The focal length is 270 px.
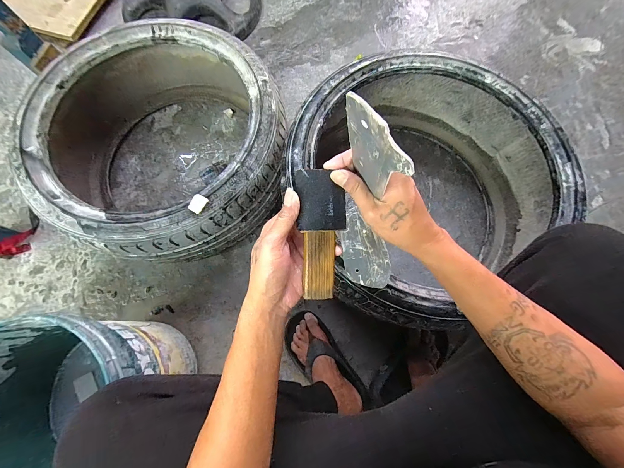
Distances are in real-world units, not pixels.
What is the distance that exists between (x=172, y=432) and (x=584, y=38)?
1.739 m

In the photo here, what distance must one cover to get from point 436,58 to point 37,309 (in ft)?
3.922

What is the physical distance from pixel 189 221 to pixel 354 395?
1.651ft

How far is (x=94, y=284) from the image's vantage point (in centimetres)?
71.7

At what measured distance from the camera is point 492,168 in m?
0.787

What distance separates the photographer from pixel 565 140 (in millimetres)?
572

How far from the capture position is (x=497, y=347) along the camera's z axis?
0.281 m

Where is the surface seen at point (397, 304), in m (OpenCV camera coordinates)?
(0.149, 0.123, 0.461)

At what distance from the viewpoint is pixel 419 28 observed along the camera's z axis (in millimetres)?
1031

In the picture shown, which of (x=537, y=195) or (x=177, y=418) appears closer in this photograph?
(x=177, y=418)

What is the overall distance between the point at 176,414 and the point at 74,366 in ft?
1.449

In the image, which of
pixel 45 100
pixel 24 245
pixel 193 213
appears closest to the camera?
pixel 193 213

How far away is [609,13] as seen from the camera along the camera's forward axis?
42.99 inches

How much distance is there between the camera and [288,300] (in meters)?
0.307

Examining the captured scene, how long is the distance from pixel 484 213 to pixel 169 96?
103.6cm

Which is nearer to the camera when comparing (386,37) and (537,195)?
(537,195)

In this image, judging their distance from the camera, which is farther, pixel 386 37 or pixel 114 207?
pixel 386 37

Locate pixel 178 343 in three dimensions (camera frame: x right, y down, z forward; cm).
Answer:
(-30.6, 25.2, 61.1)

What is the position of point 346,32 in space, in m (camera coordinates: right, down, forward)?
(0.133, -0.768, 1.015)

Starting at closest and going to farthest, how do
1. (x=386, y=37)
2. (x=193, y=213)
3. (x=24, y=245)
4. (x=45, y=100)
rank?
(x=193, y=213)
(x=45, y=100)
(x=24, y=245)
(x=386, y=37)

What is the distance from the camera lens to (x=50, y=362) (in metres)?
0.543

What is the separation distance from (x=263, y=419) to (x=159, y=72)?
0.972 metres

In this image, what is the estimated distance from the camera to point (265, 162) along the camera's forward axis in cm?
57.0
